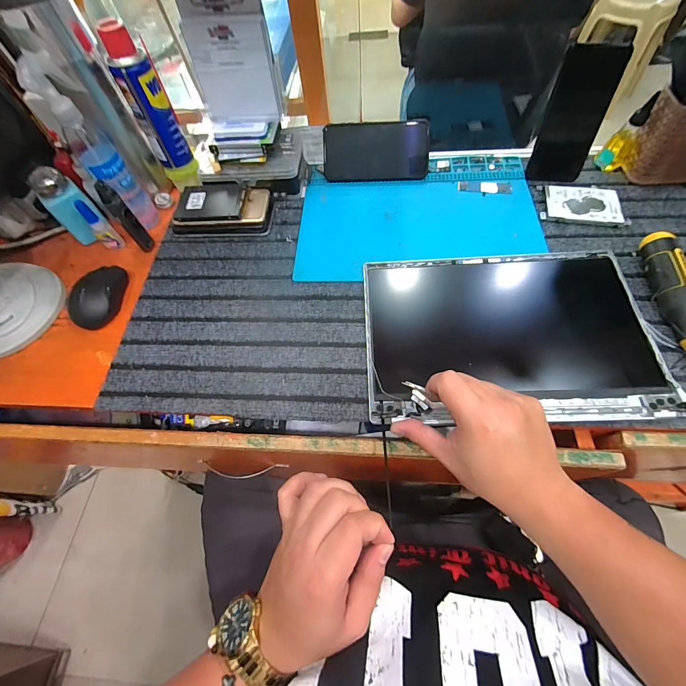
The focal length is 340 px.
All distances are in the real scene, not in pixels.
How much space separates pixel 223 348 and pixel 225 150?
298mm

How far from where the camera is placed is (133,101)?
1.466 ft

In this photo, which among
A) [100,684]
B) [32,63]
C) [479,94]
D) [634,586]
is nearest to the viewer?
[634,586]

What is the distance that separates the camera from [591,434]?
37.1 centimetres

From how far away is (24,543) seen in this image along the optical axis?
1.059m

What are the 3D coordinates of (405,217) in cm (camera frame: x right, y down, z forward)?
(9.4, -18.8, 50.7)

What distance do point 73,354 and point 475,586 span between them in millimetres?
544

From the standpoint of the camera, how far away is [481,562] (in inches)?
14.88

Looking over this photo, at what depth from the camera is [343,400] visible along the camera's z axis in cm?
38.5

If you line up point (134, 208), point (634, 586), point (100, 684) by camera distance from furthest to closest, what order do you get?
point (100, 684) > point (134, 208) > point (634, 586)

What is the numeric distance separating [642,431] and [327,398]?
12.94 inches

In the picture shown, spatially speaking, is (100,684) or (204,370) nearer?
(204,370)

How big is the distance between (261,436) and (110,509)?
3.537 feet

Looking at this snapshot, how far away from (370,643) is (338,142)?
60.7cm

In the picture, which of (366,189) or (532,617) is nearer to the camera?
(532,617)

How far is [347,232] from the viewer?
49.9 centimetres

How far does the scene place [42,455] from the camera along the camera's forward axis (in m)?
1.068

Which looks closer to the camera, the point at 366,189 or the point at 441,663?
the point at 441,663

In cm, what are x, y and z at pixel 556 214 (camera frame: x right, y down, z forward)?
(30.1, -18.2, 47.6)

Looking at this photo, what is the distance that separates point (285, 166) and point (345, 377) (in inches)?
13.07

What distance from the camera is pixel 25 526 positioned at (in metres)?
1.065

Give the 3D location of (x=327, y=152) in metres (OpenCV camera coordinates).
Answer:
(-0.025, -0.296, 0.525)

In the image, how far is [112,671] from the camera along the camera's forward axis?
0.901 m
